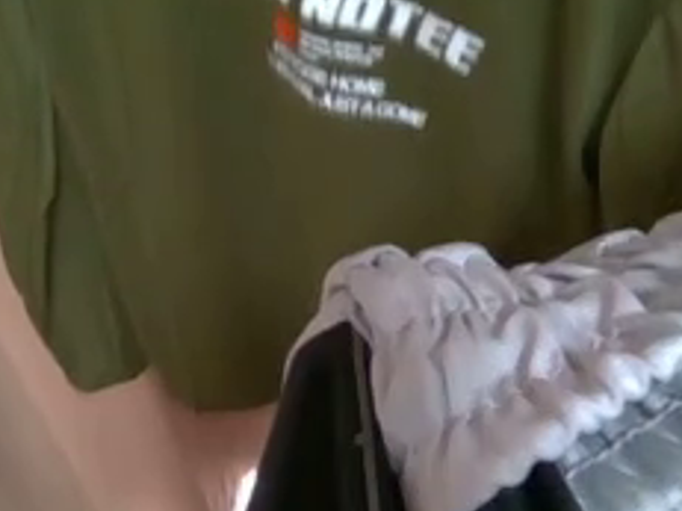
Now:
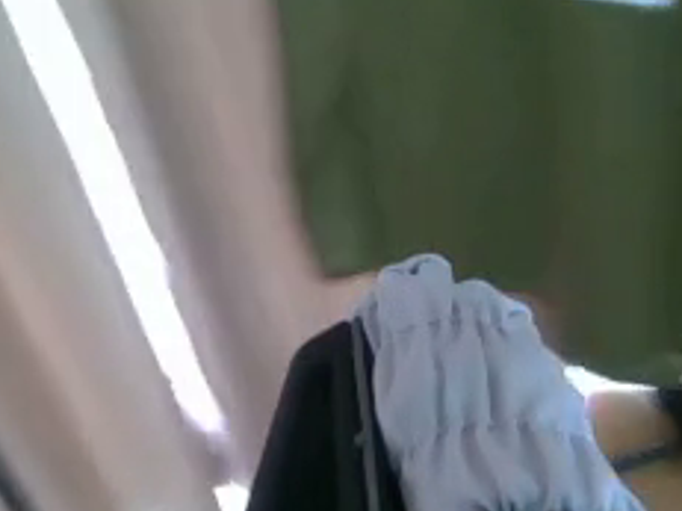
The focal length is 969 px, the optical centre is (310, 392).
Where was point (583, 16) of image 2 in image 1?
[329, 118]
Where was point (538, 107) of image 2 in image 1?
[292, 210]
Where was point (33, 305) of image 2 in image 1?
out of view
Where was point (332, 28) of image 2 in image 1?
[37, 114]
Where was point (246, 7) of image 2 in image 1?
out of view
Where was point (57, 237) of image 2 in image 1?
out of view
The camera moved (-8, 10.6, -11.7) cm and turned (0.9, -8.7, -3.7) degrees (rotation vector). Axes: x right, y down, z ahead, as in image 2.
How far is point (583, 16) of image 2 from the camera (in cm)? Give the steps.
Same point in image 1: (329, 118)
Lens distortion: small
Without the rotation = (329, 118) rotated by (-0.9, 8.7, 3.7) degrees = (495, 137)
Parallax in y = 137 − 16 = 121 px
Pixels from centre = 137 − 392 = -255 px
Depth = (focal length × move down − pixels from centre × move ahead) / parallax = (969 × 10.6 − (-255) × (-11.7)) / 121 = (10271.4 − 2983.5) / 121 = 7287.9 / 121 = 60.2 cm
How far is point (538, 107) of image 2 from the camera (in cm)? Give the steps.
Same point in image 1: (292, 210)
Lens distortion: small
Without the rotation = (292, 210) rotated by (-0.9, 8.7, 3.7) degrees = (451, 228)
Parallax in y = 228 − 107 = 121 px
Pixels from centre = 228 − 392 = -164 px
Depth = (focal length × move down − pixels from centre × move ahead) / parallax = (969 × 10.6 − (-164) × (-11.7)) / 121 = (10271.4 − 1918.8) / 121 = 8352.6 / 121 = 69.0 cm
